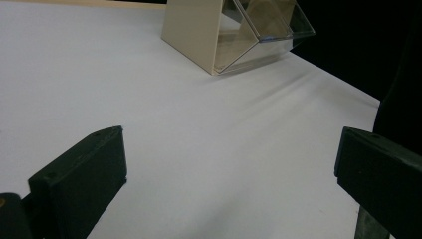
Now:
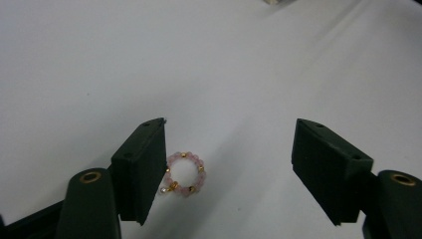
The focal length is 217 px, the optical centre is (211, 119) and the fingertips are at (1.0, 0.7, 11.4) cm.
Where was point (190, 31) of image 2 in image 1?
[128, 89]
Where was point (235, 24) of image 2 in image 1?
[173, 87]
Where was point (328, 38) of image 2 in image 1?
[262, 103]
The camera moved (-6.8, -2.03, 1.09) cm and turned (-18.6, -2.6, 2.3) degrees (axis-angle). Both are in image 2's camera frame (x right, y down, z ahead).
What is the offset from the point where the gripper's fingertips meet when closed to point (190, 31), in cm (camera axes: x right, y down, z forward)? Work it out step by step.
In image 1: (128, 89)
Lens distortion: small
Without the rotation = (128, 89) rotated by (18.6, 2.6, -2.3) degrees = (129, 16)
Disparity in x = 129 - 190 = -61 px
Pixels from centre = 129 - 211 = -82 px
Depth = (focal length * move right - pixels from centre * move ahead) / disparity = (217 * (-6.8) - (-82) * 1.09) / (-61) = (-1475.6 - (-89.38)) / (-61) = -1386.22 / (-61) = 22.7 cm
Right of the camera = (x - centre x) * depth / focal length = (190 - 211) * 22.7 / 217 = -2.2 cm
Down from the camera = (y - centre y) * depth / focal length = (31 - 119) * 22.7 / 217 = -9.2 cm
Offset = (right, down, depth) - fingertips = (-2.2, -9.2, 22.7) - (1.0, 0.7, 11.4) = (-3.2, -9.9, 11.3) cm
Would the fingertips close on that exact spot? no
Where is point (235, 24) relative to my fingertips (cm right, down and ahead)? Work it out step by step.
In image 1: (173, 87)
Lens distortion: small
Without the rotation = (173, 87) rotated by (18.6, 2.6, -2.3) degrees = (177, 11)
Disparity in x = 177 - 235 = -58 px
Pixels from centre = 177 - 211 = -34 px
Depth = (focal length * move right - pixels from centre * move ahead) / disparity = (217 * (-6.8) - (-34) * 1.09) / (-58) = (-1475.6 - (-37.06)) / (-58) = -1438.54 / (-58) = 24.8 cm
Right of the camera ≈ 2.8 cm
Down from the camera ≈ -11.0 cm
Offset = (right, down, depth) - fingertips = (2.8, -11.0, 24.8) - (1.0, 0.7, 11.4) = (1.8, -11.7, 13.4) cm
Would the fingertips close on that exact spot? no
